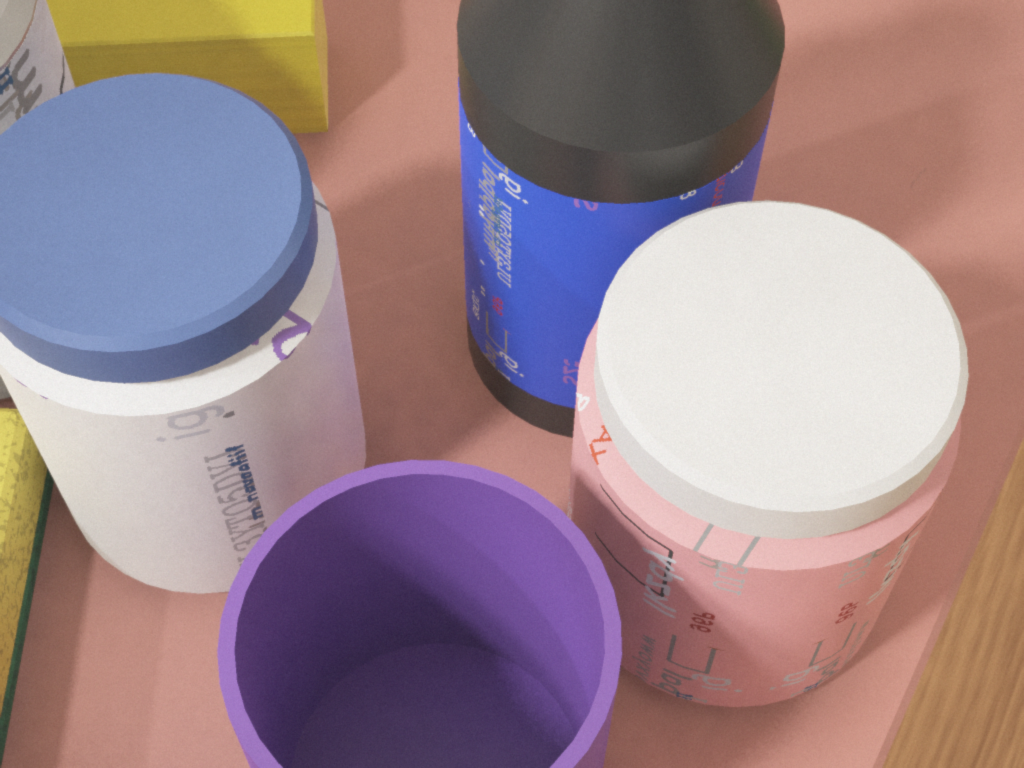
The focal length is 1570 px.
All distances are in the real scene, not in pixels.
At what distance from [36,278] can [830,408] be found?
14.9cm

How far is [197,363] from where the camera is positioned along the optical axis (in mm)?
296

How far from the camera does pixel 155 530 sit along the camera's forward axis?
344 millimetres

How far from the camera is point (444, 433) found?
401 millimetres

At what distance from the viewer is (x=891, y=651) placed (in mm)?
371

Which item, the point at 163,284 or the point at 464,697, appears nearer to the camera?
the point at 163,284

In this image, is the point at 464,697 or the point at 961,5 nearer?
the point at 464,697

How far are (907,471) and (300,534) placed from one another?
0.113 metres

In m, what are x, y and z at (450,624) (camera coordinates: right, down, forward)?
(-0.014, 0.055, 0.357)

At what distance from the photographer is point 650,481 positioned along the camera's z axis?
29.5 centimetres

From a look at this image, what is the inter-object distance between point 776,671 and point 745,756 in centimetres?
2.9

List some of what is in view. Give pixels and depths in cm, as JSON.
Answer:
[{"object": "jar", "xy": [173, 321], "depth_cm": 28.8}]

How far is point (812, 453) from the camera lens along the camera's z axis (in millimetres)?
285

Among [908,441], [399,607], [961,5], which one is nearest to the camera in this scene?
[908,441]

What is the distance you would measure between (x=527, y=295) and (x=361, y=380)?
0.235 ft

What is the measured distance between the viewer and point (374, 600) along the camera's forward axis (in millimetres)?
339

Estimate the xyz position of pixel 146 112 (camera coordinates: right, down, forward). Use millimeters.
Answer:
(-73, -54, 315)

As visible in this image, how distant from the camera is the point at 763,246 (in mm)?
310
